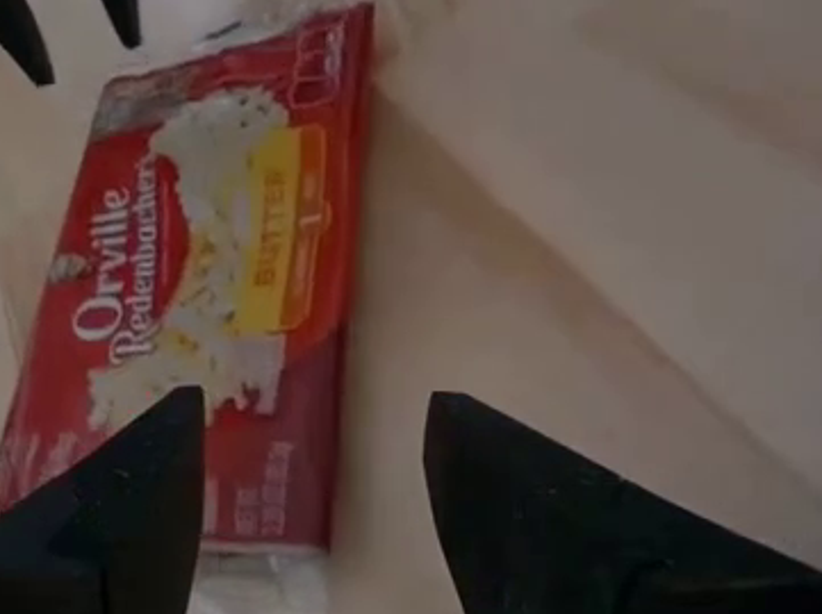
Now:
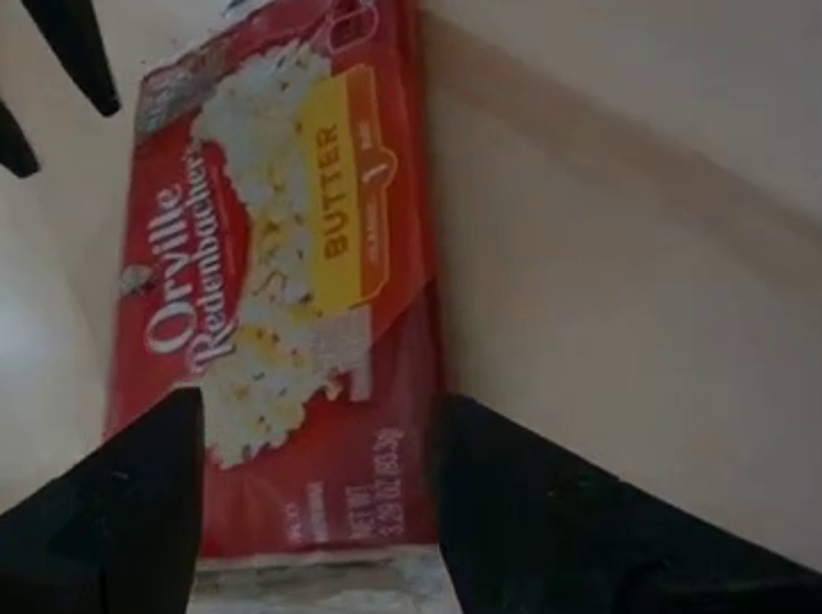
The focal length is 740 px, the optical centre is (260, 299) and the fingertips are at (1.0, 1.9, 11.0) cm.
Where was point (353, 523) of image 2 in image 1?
[239, 520]
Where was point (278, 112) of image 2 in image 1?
[234, 146]
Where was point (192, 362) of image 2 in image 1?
[112, 354]
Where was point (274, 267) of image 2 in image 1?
[205, 283]
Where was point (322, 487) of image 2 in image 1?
[217, 485]
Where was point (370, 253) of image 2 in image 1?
[294, 289]
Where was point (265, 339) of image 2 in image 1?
[186, 346]
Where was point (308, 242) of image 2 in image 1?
[240, 267]
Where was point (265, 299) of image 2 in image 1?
[192, 309]
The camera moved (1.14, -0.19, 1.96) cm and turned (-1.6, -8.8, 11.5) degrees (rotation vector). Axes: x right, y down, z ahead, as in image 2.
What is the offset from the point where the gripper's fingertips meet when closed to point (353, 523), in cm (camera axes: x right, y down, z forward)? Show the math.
Match in image 1: (239, 520)
Lens distortion: small
Without the rotation = (239, 520) rotated by (1.6, 8.8, -11.5) degrees = (395, 489)
Disparity in x = 395 - 353 = 42 px
Pixels from centre = 395 - 260 = 135 px
Depth = (focal length × move right - pixels from centre × move ahead) / disparity = (740 × 1.14 - 135 × 1.96) / 42 = (843.6 - 264.6) / 42 = 579 / 42 = 13.8 cm
Right of the camera = (x - centre x) × depth / focal length = (353 - 260) × 13.8 / 740 = 1.7 cm
Down from the camera = (y - centre y) × depth / focal length = (523 - 299) × 13.8 / 740 = 4.2 cm
From the fingertips = (right, down, depth) - fingertips = (1.7, 4.2, 13.8) - (1.0, 1.9, 11.0) = (0.7, 2.3, 2.8) cm
Between the fingers? no
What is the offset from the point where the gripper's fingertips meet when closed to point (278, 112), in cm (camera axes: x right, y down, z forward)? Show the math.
Match in image 1: (234, 146)
Lens distortion: small
Without the rotation = (234, 146) rotated by (1.6, 8.8, -11.5) degrees = (315, 121)
Disparity in x = 315 - 278 = 37 px
Pixels from centre = 315 - 260 = 55 px
Depth = (focal length × move right - pixels from centre × move ahead) / disparity = (740 × 1.14 - 55 × 1.96) / 37 = (843.6 - 107.8) / 37 = 735.8 / 37 = 19.9 cm
Right of the camera = (x - centre x) × depth / focal length = (278 - 260) × 19.9 / 740 = 0.5 cm
Down from the camera = (y - centre y) × depth / focal length = (112 - 299) × 19.9 / 740 = -5.0 cm
From the fingertips = (right, down, depth) - fingertips = (0.5, -5.0, 19.9) - (1.0, 1.9, 11.0) = (-0.5, -6.9, 8.9) cm
Between the fingers? no
